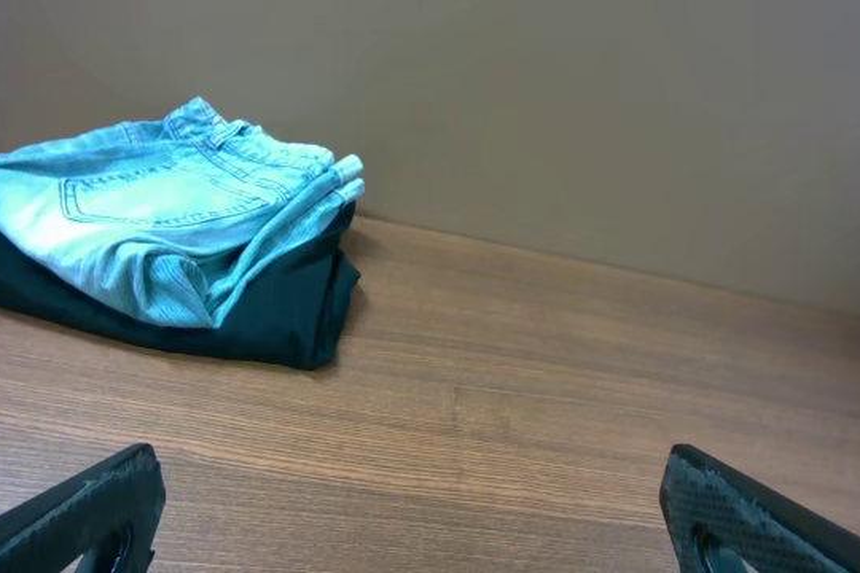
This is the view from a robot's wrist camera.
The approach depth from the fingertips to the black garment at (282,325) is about 236 mm.
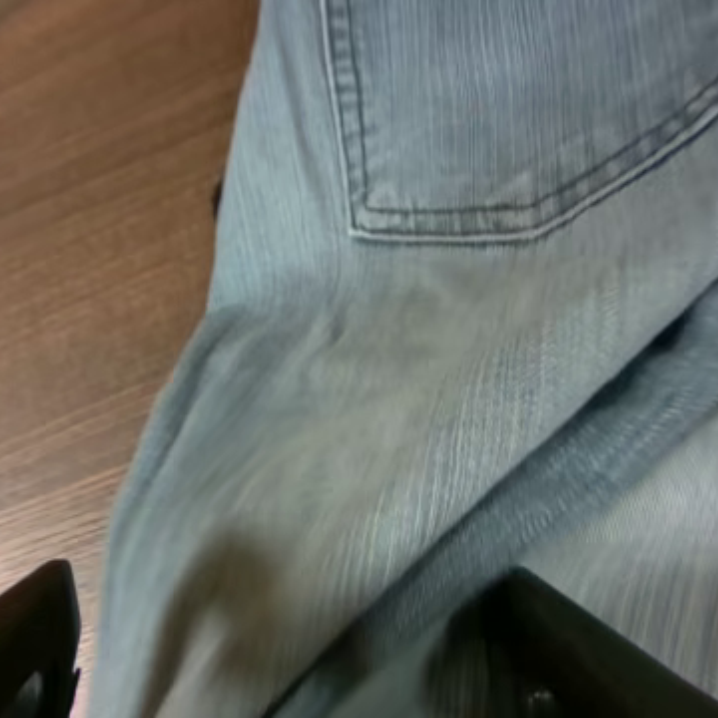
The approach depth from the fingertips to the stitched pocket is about 135 mm.
